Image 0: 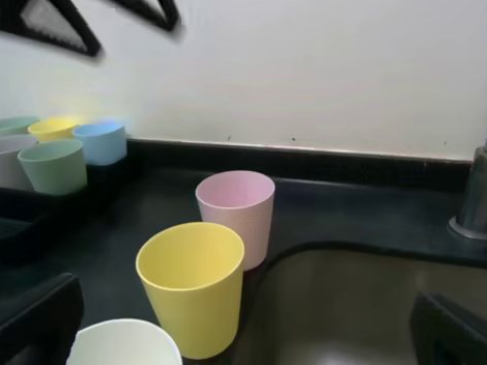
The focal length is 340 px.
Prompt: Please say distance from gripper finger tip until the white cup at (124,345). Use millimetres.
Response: Roughly 186 mm

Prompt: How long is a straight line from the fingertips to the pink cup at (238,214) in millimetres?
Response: Roughly 214 mm

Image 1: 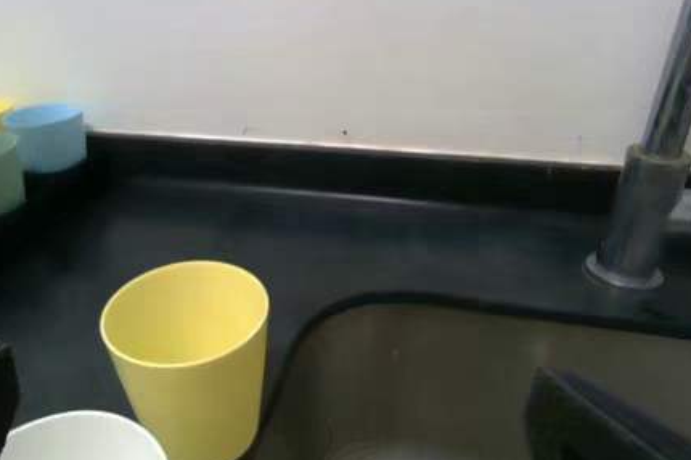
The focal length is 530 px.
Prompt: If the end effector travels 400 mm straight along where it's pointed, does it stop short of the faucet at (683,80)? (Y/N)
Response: N

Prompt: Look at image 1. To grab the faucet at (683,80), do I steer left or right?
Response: Right

